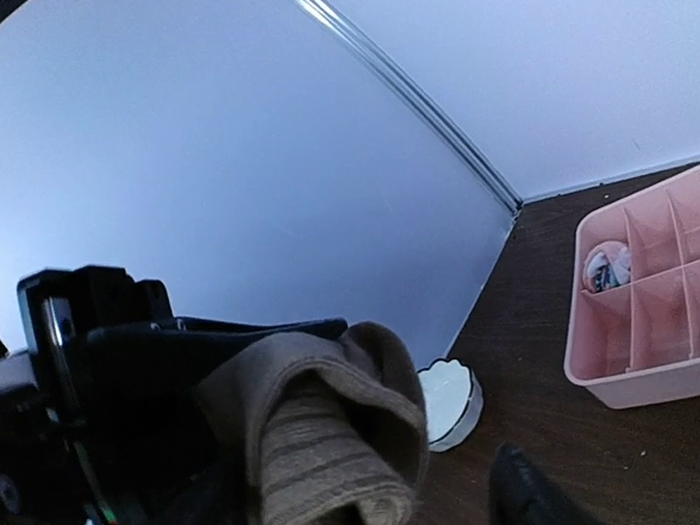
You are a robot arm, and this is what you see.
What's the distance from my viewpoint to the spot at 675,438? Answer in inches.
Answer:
10.2 inches
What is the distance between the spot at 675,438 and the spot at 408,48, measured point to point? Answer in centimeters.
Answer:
68.5 centimeters
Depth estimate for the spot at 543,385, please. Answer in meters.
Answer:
0.439 meters
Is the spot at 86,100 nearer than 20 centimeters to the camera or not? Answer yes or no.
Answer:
no
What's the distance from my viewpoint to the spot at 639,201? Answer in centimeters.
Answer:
38.6 centimeters
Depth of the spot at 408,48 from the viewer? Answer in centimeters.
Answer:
63.4 centimeters
